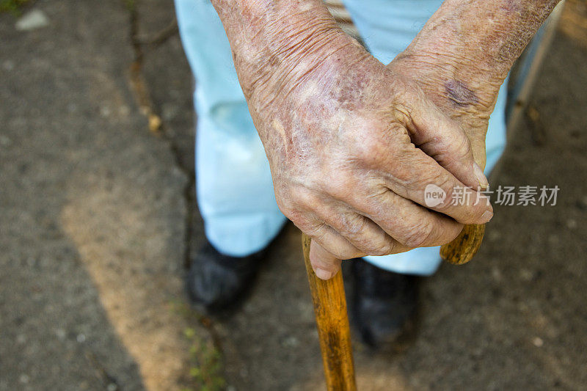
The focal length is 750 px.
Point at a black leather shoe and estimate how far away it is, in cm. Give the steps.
Position in the image: (383, 305)
Endpoints: (370, 263), (393, 348)
Size in the image = √((393 - 370)² + (348 - 263)²) = 88 px
Actual size ≈ 13.0 cm
Depth = focal length · actual size / size in the image = 750 · 13.0 / 88 = 110.8 cm
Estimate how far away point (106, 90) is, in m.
1.402
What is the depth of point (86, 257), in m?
1.188
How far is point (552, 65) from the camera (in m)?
1.438
